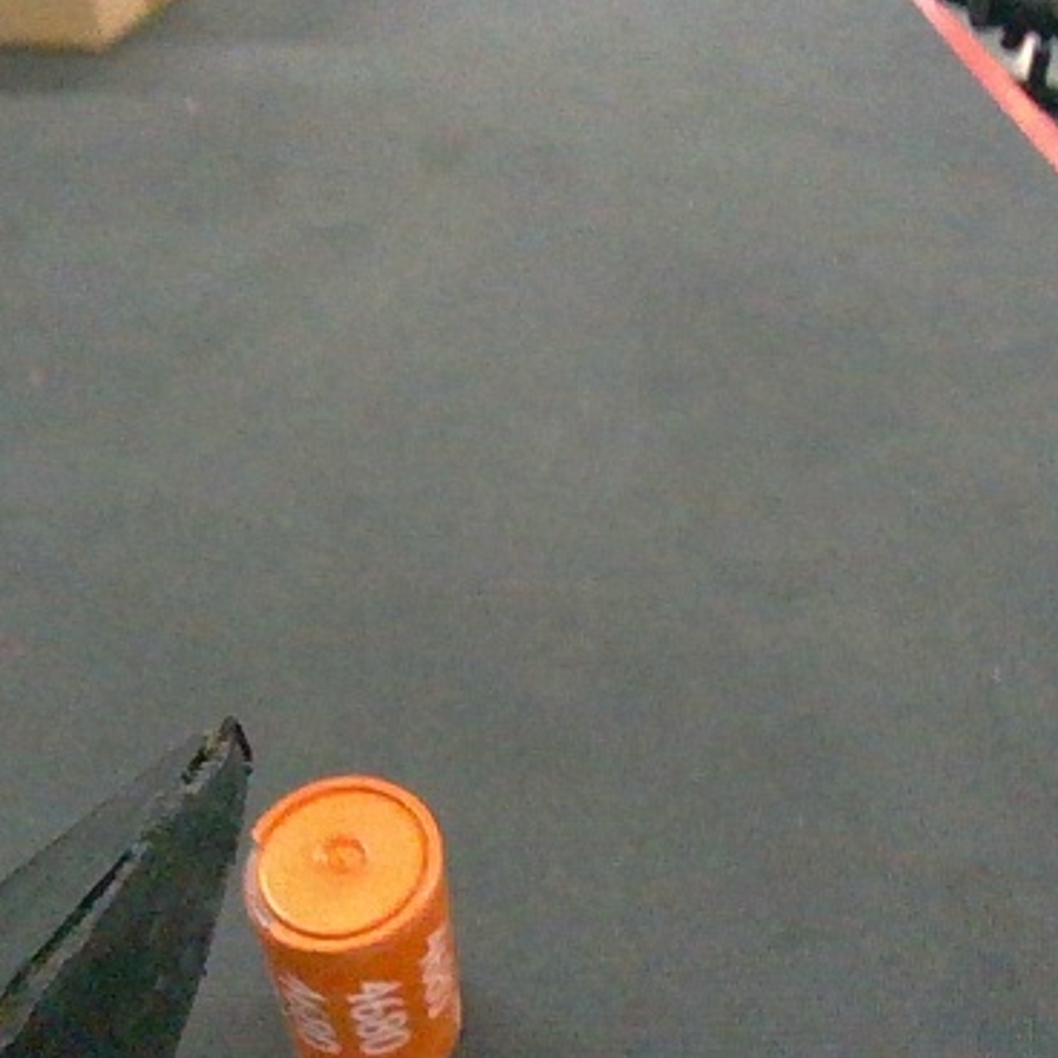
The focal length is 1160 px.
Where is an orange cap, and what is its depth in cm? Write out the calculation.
Pixel: (357, 941)
Opposite edges: (262, 952), (451, 930)
Apparent size = sqrt((451 - 262)^2 + (952 - 930)^2) = 190 px
Real size: about 4.2 cm
Depth = focal length * real size / apparent size = 1160 * 4.2 / 190 = 25.6 cm
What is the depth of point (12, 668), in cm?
41.5
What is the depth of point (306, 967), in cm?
24.9
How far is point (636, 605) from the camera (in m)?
0.45
